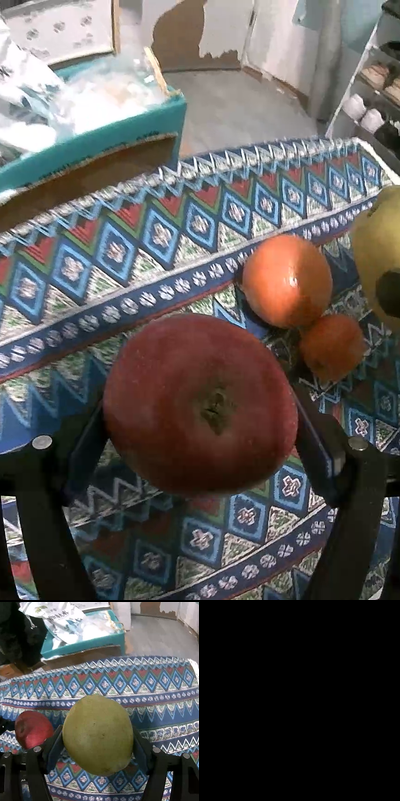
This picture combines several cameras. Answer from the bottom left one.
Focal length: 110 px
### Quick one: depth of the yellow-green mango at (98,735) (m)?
~0.080 m

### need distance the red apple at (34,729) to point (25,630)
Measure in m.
~0.616 m

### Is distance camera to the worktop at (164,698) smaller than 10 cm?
no

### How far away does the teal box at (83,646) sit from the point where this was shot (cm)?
~38.1 cm

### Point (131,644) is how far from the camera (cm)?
~82.4 cm

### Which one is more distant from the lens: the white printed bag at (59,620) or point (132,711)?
the white printed bag at (59,620)

